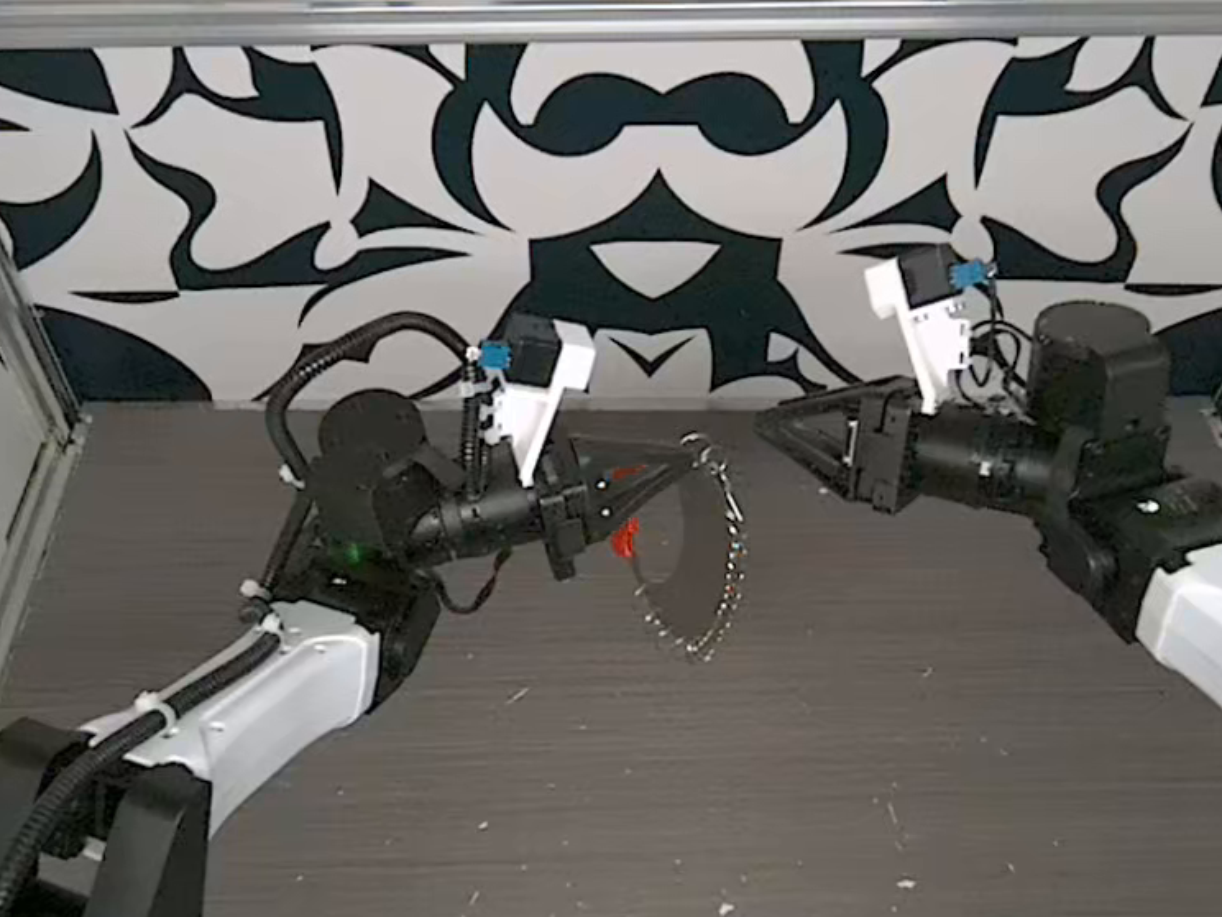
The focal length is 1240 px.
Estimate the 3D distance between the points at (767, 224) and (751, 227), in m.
0.016
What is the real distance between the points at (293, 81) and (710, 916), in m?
0.736
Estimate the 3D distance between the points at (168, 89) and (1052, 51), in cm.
72.2
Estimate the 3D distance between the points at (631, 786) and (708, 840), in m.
0.073
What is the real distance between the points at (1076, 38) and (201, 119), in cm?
72.0
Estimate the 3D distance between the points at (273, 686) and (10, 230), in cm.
74.6
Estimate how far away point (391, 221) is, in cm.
112.1
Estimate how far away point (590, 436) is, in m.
0.748
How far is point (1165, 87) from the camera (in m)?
1.033
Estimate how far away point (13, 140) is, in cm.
106.1
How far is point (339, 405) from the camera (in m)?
0.680
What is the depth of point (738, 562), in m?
0.782
